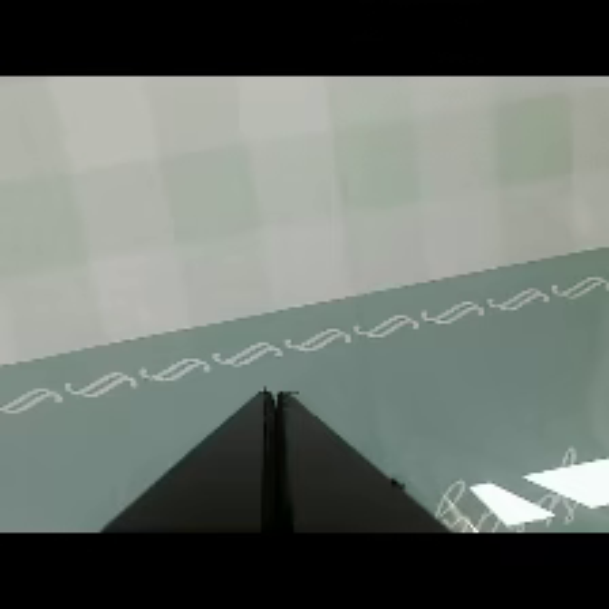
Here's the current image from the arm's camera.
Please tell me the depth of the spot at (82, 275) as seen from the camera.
0.289 metres
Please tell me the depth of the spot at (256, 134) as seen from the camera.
0.287 metres
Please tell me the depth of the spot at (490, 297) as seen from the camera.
0.324 metres
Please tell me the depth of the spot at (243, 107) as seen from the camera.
0.283 metres
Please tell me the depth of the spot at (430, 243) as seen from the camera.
0.312 metres
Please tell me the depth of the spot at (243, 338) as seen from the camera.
0.307 metres
